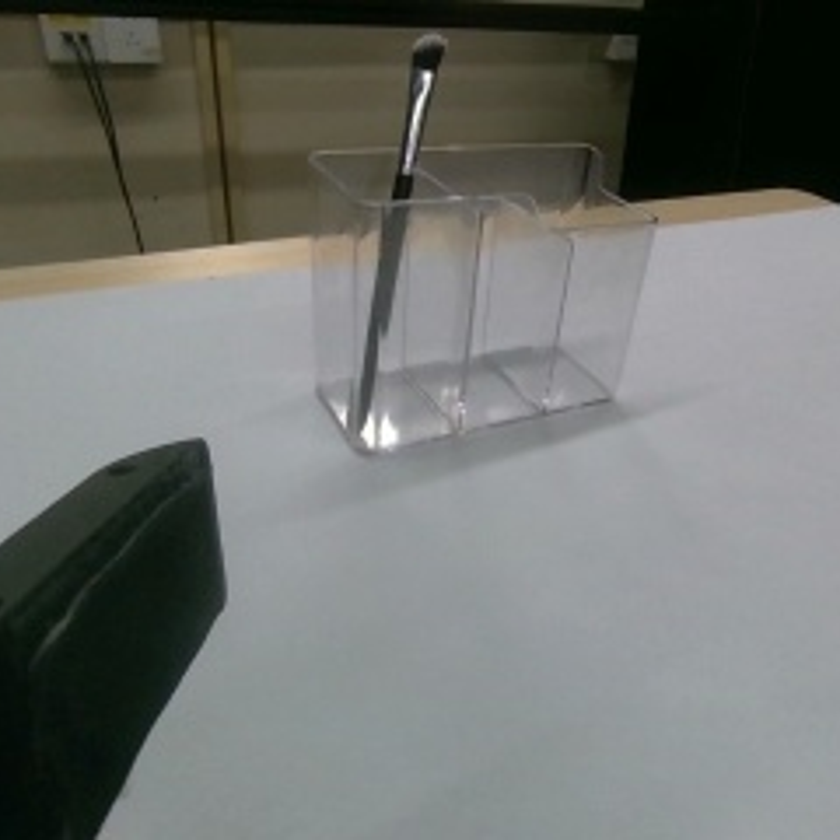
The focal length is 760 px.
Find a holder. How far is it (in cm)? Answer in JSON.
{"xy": [498, 264], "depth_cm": 27.3}
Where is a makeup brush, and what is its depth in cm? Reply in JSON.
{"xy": [432, 43], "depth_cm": 28.7}
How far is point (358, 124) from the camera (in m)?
1.555
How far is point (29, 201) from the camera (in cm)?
128.1
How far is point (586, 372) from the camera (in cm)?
32.8
